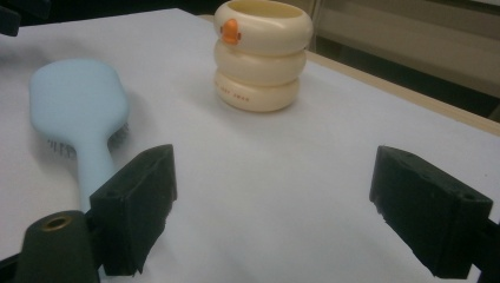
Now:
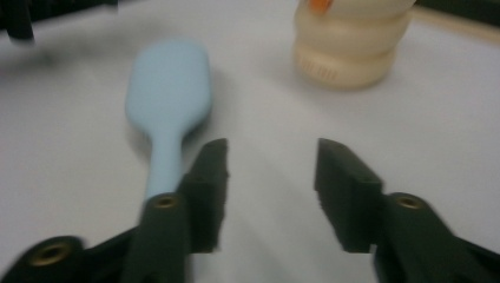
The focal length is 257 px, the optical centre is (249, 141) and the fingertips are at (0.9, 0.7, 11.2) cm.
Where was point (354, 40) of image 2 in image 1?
[263, 69]
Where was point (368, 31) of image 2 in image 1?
[274, 62]
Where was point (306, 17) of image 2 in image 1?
[222, 48]
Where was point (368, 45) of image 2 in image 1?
[273, 75]
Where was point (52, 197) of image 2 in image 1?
out of view
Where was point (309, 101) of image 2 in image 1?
[226, 124]
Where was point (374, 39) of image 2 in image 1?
[277, 70]
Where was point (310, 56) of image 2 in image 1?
[227, 82]
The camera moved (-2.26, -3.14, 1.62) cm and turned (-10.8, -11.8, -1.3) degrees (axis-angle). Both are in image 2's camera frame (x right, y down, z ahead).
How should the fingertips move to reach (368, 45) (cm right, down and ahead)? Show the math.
In image 1: (273, 75)
Lens distortion: small
Corrected for the turn = (273, 75) rotated by (10.8, 11.8, 1.3) degrees = (335, 17)
Parallax in x = 335 - 368 = -33 px
Pixels from centre = 335 - 249 = 86 px
Depth = (focal length * move right - pixels from centre * move ahead) / parallax = (257 * (-2.26) - 86 * 1.62) / (-33) = (-580.82 - 139.32) / (-33) = -720.14 / (-33) = 21.8 cm
Right of the camera = (x - centre x) * depth / focal length = (368 - 249) * 21.8 / 257 = 10.1 cm
Down from the camera = (y - centre y) * depth / focal length = (45 - 141) * 21.8 / 257 = -8.1 cm
From the fingertips = (right, down, depth) - fingertips = (10.1, -8.1, 21.8) - (0.9, 0.7, 11.2) = (9.2, -8.8, 10.6) cm
Between the fingers? no
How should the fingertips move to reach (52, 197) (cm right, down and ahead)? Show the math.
In image 1: out of view, so can't triangulate
Depth by eye: about 17.1 cm
Right of the camera: about -13.3 cm
Down from the camera: about 3.8 cm
From the fingertips = (right, down, depth) - fingertips = (-13.3, 3.8, 17.1) - (0.9, 0.7, 11.2) = (-14.2, 3.1, 5.9) cm
Between the fingers? no
